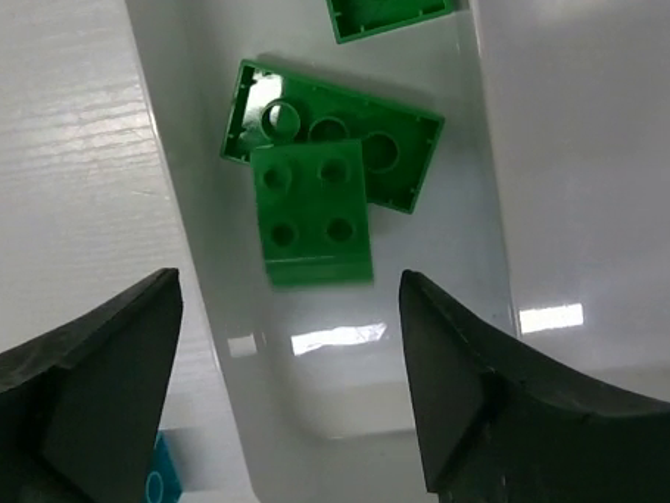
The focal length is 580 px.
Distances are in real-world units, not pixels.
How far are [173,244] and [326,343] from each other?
67mm

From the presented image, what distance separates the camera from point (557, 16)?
0.17 metres

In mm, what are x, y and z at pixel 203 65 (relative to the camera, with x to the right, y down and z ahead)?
(-43, -61, 185)

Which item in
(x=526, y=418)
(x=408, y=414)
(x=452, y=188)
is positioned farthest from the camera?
(x=408, y=414)

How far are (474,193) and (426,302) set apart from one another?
81mm

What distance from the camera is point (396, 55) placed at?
17.8cm

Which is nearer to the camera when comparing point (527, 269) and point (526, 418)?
point (526, 418)

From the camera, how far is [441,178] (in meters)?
0.19

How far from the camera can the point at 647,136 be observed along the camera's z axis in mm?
179

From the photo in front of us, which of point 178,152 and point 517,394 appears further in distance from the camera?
point 178,152

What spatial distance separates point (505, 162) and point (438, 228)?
0.03 meters

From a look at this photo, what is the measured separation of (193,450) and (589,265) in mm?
169

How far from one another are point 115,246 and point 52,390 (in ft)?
0.47

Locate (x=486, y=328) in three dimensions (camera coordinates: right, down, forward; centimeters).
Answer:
(2.7, 1.4, 10.7)

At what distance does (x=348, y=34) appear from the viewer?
0.522 feet

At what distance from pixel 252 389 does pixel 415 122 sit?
11.6cm

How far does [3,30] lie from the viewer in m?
0.19

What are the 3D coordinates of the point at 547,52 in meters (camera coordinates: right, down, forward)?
(0.064, -0.060, 0.173)

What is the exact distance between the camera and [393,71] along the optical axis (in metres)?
0.18

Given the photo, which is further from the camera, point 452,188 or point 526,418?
point 452,188

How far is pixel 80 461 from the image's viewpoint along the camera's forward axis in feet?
0.29

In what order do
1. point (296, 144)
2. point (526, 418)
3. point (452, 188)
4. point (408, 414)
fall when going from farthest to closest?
point (408, 414), point (452, 188), point (296, 144), point (526, 418)

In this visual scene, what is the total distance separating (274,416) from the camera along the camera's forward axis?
0.23 m
